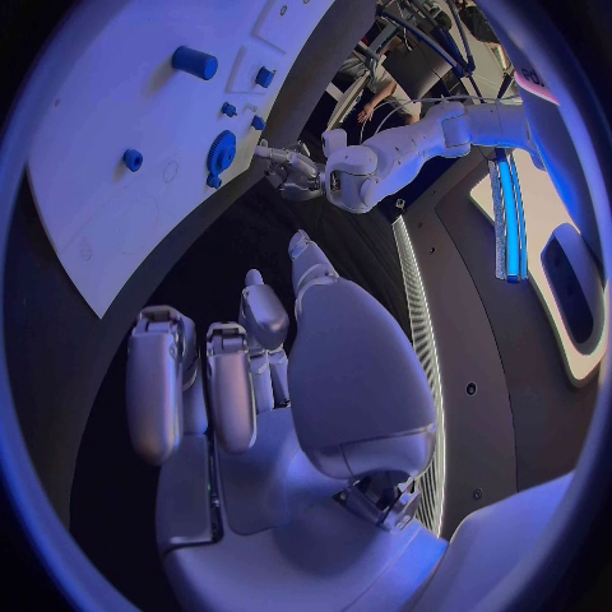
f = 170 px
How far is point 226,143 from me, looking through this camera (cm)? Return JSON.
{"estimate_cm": 19}
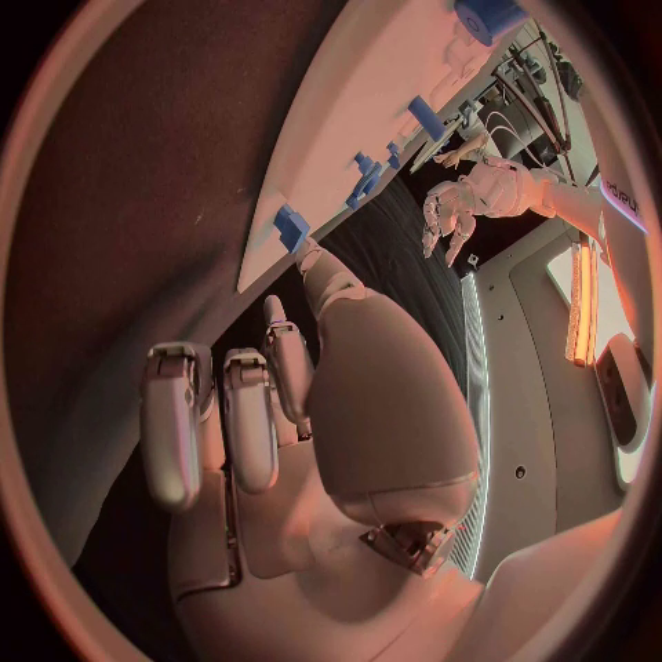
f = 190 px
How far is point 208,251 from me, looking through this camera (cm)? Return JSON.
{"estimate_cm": 10}
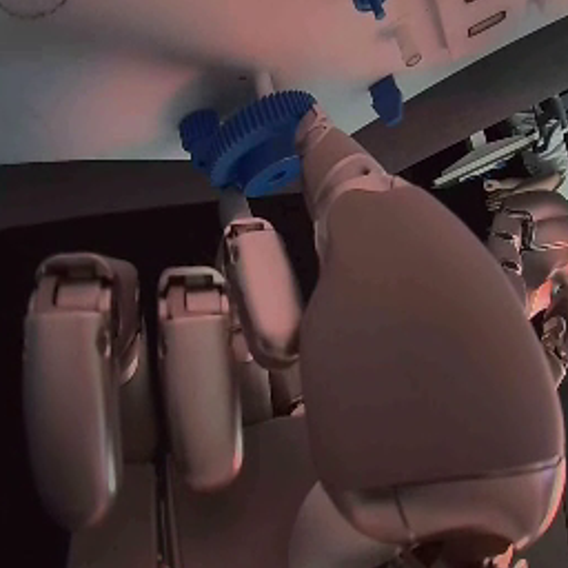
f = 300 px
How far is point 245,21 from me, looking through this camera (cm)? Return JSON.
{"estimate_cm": 9}
